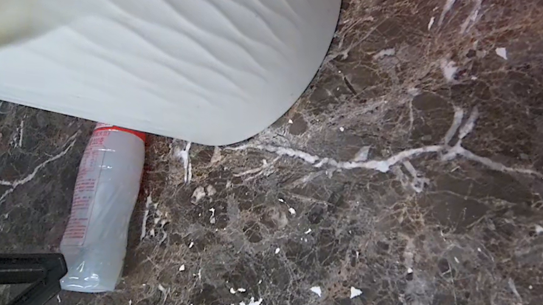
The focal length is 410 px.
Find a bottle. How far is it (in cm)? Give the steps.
Location: (111, 160)
Endpoints: (72, 204), (130, 216)
Apparent size = √((130 − 72)² + (216 − 204)²) = 59 px
Physical size ≈ 4.9 cm
Depth = focal length × physical size / apparent size = 410 × 4.9 / 59 = 34.1 cm
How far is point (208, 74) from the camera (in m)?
0.25
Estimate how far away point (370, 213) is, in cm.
26.9
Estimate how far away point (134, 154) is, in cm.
38.0
